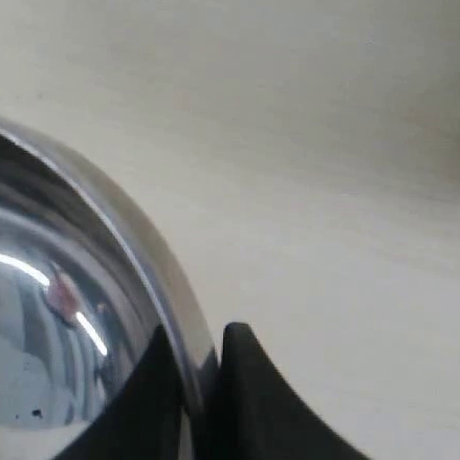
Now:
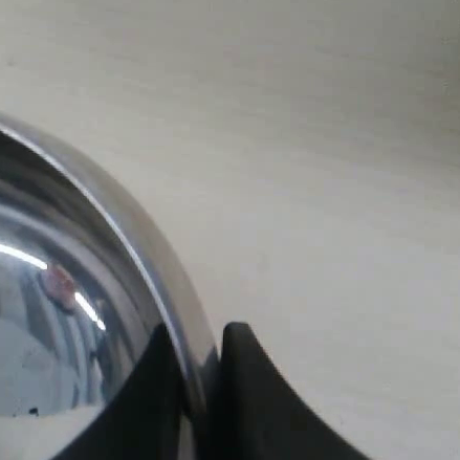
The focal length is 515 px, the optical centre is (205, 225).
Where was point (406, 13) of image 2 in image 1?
[384, 67]
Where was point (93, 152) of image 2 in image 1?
[110, 176]
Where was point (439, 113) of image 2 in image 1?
[411, 153]
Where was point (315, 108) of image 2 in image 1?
[306, 145]
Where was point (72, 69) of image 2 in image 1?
[94, 104]
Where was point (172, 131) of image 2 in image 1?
[180, 160]
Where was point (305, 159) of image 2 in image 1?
[296, 189]
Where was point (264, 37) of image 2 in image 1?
[263, 82]
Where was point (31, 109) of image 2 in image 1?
[57, 137]
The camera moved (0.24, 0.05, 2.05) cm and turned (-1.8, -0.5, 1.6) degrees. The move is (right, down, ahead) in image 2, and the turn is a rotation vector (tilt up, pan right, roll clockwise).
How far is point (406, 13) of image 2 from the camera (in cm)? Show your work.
In image 1: (384, 67)
Lens distortion: small
With the camera's turn undone = (384, 67) rotated by (1.8, 0.5, -1.6) degrees = (386, 44)
Disparity in y = 44 − 13 = 31 px
Pixels from centre = 44 − 225 = -181 px
Depth = (focal length × move down − pixels from centre × move ahead) / disparity = (515 × 0.05 − (-181) × 2.05) / 31 = (25.75 − (-371.05)) / 31 = 396.8 / 31 = 12.8 cm
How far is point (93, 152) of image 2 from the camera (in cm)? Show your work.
In image 1: (110, 176)
Lens distortion: small
With the camera's turn undone = (110, 176) rotated by (1.8, 0.5, -1.6) degrees = (113, 162)
Disparity in x = 113 − 93 = 20 px
Pixels from centre = 113 − 205 = -92 px
Depth = (focal length × move right − pixels from centre × move ahead) / disparity = (515 × 0.24 − (-92) × 2.05) / 20 = (123.6 − (-188.6)) / 20 = 312.2 / 20 = 15.6 cm
